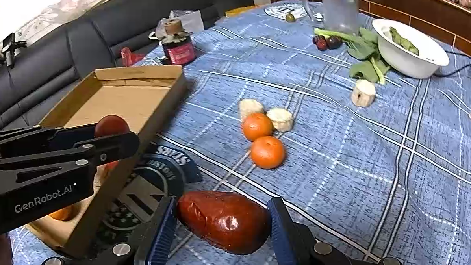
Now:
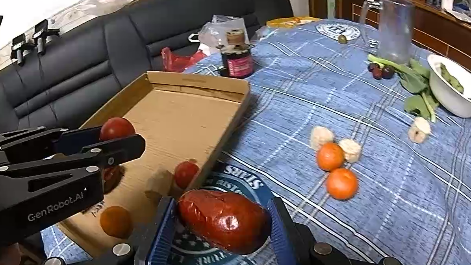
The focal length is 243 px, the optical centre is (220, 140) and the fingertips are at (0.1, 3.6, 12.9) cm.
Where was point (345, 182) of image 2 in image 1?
[268, 149]
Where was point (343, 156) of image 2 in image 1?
[271, 125]
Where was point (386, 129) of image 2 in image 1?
[324, 95]
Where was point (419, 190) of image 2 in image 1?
[360, 153]
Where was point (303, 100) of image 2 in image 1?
[237, 78]
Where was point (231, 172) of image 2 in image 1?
[161, 152]
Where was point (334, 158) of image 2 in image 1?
[259, 127]
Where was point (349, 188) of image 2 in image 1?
[274, 155]
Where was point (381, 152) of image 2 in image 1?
[317, 118]
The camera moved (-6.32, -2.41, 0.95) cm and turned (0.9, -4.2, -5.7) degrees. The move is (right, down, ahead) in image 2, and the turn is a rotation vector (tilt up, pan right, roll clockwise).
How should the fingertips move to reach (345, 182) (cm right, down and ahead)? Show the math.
Same point in image 1: (268, 149)
Lens distortion: too large to triangulate
Estimated depth ≈ 21.6 cm
Right of the camera ≈ 12.4 cm
Down from the camera ≈ 4.2 cm
From the fingertips = (right, down, depth) - fingertips = (12.4, 4.2, 21.6) - (0.1, 3.6, 12.9) = (12.3, 0.6, 8.7) cm
Would the fingertips close on that exact spot? no
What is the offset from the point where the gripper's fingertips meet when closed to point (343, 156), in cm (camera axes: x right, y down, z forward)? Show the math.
Same point in image 1: (271, 125)
Lens distortion: too large to triangulate
Estimated depth ≈ 24.5 cm
Right of the camera ≈ 13.7 cm
Down from the camera ≈ 1.8 cm
From the fingertips = (right, down, depth) - fingertips = (13.7, 1.8, 24.5) - (0.1, 3.6, 12.9) = (13.6, -1.8, 11.6) cm
Would the fingertips close on that exact spot? no
